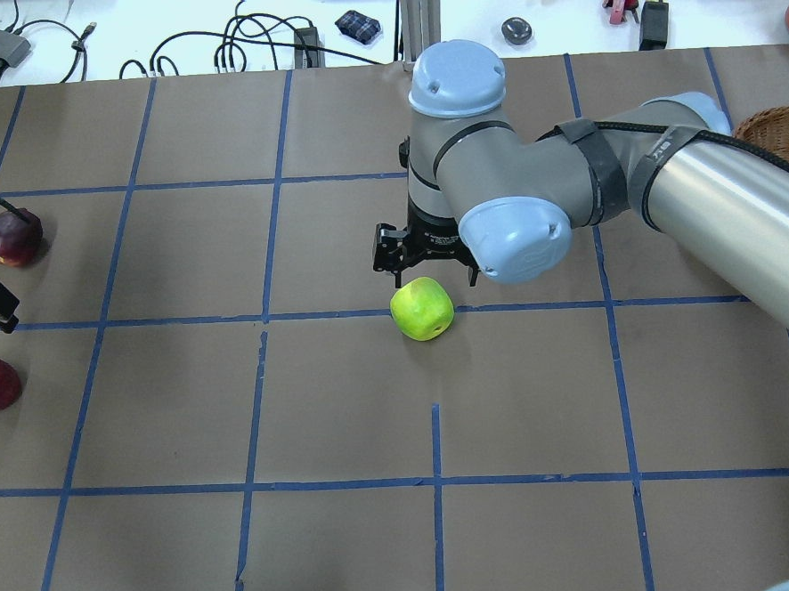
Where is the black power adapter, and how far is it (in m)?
(654, 15), 1.179 m
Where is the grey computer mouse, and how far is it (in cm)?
(516, 30), 119.5 cm
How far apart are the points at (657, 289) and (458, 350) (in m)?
0.296
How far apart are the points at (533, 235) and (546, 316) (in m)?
0.441
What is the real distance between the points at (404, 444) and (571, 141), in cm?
46.7
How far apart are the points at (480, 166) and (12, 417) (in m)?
0.760
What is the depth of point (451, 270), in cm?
90.8
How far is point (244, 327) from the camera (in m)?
0.897
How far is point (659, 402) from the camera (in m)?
0.814
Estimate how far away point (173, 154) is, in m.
1.035
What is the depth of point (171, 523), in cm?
77.9
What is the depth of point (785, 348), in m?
0.836
